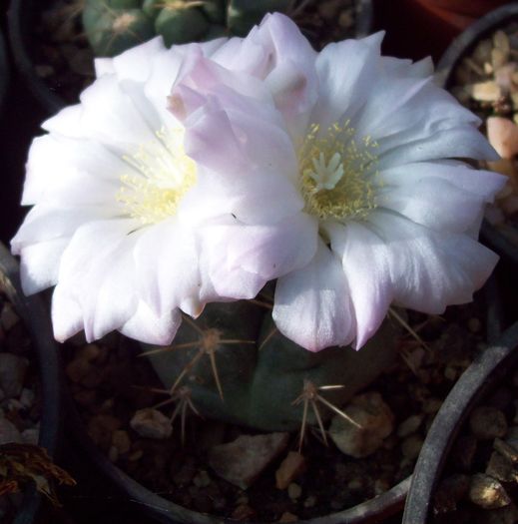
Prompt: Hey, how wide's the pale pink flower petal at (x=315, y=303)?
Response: 0.015 m

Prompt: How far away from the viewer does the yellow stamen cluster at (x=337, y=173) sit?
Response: 0.284 m

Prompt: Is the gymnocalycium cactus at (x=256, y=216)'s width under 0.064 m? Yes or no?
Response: no

